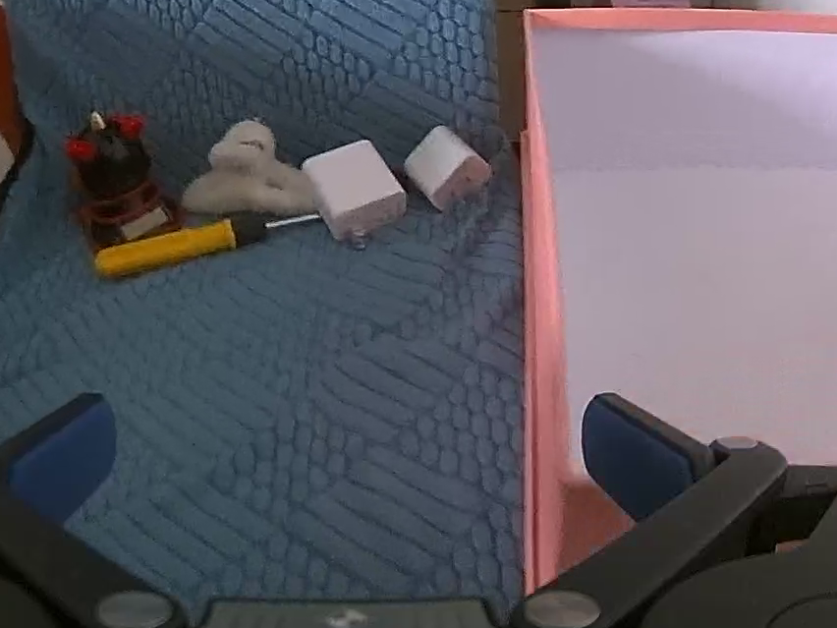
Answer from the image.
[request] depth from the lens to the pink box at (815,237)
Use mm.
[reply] 390 mm, roughly.
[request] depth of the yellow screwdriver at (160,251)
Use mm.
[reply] 457 mm, roughly.
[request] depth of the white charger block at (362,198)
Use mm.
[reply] 454 mm, roughly.
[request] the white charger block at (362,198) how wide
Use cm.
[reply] Something like 5.3 cm.
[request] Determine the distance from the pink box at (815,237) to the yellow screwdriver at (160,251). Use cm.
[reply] 42.0 cm
